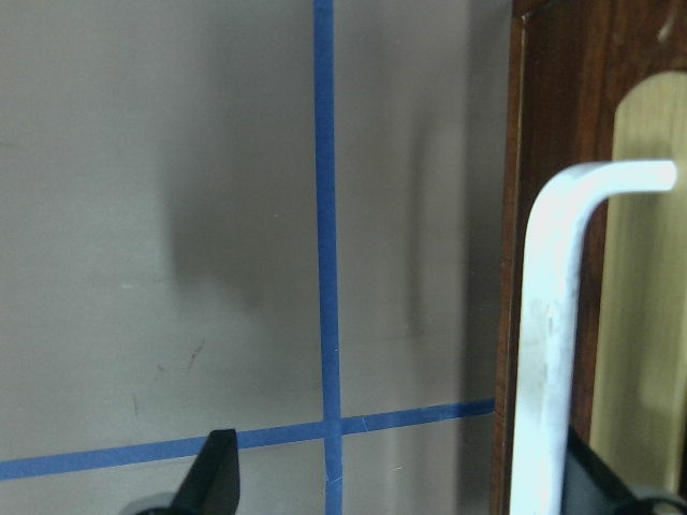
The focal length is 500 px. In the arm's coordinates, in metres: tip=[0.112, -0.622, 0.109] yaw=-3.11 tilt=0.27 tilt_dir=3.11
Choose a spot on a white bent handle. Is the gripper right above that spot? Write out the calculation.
White bent handle: pixel (564, 206)
Spot straight below the gripper: (316, 340)
Error right in the picture: about 0.039 m
Error up in the picture: about 0.073 m
Picture right, in the arm's axes = (cos(yaw), sin(yaw)) = (cos(-3.11), sin(-3.11)) = (-1.000, -0.032)
Picture up, in the arm's axes = (-sin(yaw), cos(yaw)) = (0.032, -1.000)
Move = error right * picture right + error up * picture up = 0.039 * (-1.000, -0.032) + 0.073 * (0.032, -1.000) = (-0.037, -0.074) m
Target = tip + move = (0.112, -0.622) + (-0.037, -0.074) = (0.075, -0.696) m
Length of the move = sqrt((-0.037)^2 + (-0.074)^2) = 0.083 m
Lined up (within 0.02 m)? 0.083 >= 0.02, so no
